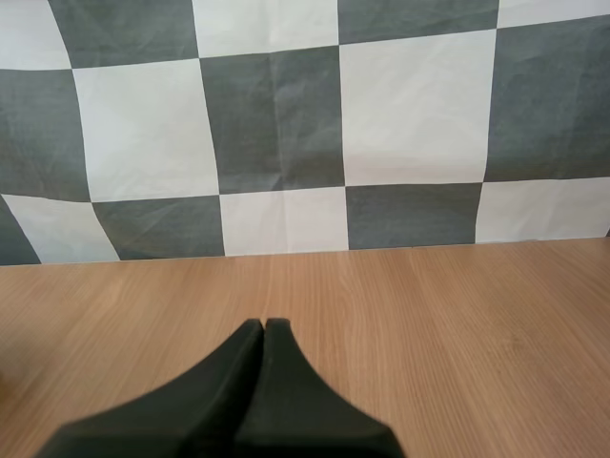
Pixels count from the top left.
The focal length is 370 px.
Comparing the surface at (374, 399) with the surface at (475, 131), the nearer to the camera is the surface at (374, 399).
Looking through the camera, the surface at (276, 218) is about 464mm away.
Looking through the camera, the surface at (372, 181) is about 440mm away.
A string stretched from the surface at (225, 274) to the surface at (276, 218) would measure 93mm.
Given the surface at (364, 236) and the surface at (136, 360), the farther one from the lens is the surface at (364, 236).
